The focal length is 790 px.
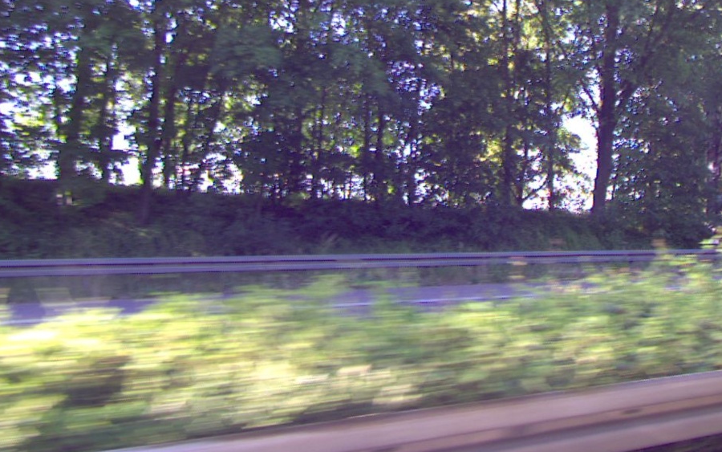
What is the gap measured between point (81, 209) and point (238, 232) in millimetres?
4156

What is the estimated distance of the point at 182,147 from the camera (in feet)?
72.5

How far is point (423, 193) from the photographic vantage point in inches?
952

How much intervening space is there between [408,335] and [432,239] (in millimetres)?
21153

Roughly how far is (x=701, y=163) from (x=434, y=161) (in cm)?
1149

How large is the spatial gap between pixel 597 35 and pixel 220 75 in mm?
12090

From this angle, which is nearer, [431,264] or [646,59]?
[431,264]

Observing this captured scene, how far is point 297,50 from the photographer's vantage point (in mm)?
20932

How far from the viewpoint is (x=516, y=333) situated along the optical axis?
11.7 ft

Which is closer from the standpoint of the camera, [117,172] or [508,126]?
[117,172]

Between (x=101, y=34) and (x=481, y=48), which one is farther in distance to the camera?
(x=481, y=48)

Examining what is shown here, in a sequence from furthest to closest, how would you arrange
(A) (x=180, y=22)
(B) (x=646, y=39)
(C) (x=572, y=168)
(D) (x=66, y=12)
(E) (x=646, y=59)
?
1. (C) (x=572, y=168)
2. (E) (x=646, y=59)
3. (B) (x=646, y=39)
4. (A) (x=180, y=22)
5. (D) (x=66, y=12)

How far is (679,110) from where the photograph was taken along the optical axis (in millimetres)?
30540

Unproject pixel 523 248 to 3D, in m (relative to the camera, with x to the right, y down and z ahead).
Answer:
(4.42, 0.57, 21.62)

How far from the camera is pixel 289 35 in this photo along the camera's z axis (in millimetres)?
19436

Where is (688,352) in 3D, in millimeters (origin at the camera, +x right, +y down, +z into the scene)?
(1601, 589, 3898)

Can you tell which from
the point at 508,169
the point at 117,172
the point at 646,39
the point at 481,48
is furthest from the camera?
the point at 646,39

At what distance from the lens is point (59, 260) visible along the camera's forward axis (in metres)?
15.5

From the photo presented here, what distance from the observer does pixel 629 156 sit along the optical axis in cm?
2785

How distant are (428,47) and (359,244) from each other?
5917 millimetres

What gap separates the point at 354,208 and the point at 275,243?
2.90 m

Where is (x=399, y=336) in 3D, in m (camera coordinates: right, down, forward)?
(0.17, 0.48, 3.61)

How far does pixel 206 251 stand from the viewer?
20059 millimetres
